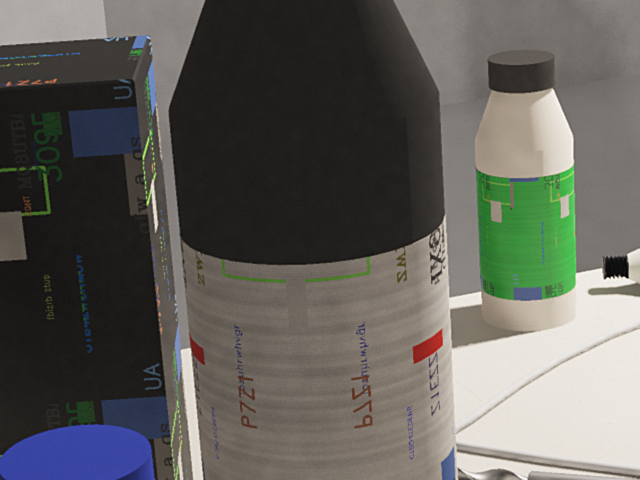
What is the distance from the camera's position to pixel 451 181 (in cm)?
348.2

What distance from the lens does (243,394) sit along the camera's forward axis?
1.647 ft

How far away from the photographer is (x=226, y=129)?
47.8 centimetres

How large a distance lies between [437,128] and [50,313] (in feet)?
0.55

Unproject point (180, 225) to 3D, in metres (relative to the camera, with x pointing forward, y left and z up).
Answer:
(0.511, 0.039, 0.004)

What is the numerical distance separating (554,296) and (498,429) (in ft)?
0.38

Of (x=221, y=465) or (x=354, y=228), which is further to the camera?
(x=221, y=465)

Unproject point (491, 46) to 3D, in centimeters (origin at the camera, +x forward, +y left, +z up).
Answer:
(405.1, -38.4, 43.3)

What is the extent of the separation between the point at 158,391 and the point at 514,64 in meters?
0.27

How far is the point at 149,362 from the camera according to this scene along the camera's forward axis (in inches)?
23.82

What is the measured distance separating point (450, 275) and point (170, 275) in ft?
7.66

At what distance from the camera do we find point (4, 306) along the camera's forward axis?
598mm

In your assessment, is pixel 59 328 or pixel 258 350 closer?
pixel 258 350

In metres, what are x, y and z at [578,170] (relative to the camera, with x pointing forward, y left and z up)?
(3.496, -0.499, 0.134)

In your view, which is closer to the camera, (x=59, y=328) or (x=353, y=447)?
(x=353, y=447)

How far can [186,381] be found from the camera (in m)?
0.80

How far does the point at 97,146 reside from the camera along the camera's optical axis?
58.1 centimetres

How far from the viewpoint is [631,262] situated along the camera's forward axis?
2.846 ft

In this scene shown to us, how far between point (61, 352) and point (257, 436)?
4.80 inches

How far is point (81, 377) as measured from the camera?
0.61 m

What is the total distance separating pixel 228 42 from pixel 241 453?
0.381 feet

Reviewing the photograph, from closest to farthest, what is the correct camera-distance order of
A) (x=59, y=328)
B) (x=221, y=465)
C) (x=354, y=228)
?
1. (x=354, y=228)
2. (x=221, y=465)
3. (x=59, y=328)

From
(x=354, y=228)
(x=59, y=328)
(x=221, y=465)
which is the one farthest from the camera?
(x=59, y=328)
